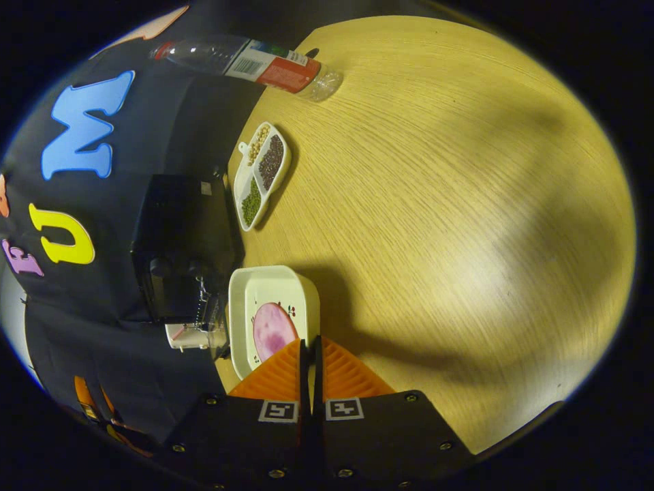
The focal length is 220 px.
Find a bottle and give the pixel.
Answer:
(251, 61)

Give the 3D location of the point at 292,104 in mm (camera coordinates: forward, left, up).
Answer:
(247, 43, 226)

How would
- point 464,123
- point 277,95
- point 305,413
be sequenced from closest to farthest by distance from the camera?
point 305,413 < point 464,123 < point 277,95

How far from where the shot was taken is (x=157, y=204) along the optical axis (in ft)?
0.97

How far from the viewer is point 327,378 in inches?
3.43

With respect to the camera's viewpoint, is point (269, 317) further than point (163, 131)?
No

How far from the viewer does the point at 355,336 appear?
16.1 centimetres

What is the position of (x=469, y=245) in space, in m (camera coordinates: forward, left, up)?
(0.102, -0.078, 0.001)

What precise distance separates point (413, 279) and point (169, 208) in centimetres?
39.0

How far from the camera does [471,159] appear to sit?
0.10 meters

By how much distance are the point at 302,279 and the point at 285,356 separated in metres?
0.06

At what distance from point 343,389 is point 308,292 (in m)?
0.08

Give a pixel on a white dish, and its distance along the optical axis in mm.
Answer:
(272, 317), 181 mm

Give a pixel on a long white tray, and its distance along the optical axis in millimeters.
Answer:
(260, 174), 280 millimeters

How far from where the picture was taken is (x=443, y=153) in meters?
0.11

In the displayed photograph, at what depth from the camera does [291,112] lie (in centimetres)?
24.9

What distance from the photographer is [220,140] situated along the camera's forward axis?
17.14 inches

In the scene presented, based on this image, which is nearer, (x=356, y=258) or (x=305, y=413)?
(x=305, y=413)

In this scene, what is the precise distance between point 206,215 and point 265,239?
16.0 centimetres

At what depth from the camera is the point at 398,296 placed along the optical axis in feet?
0.44
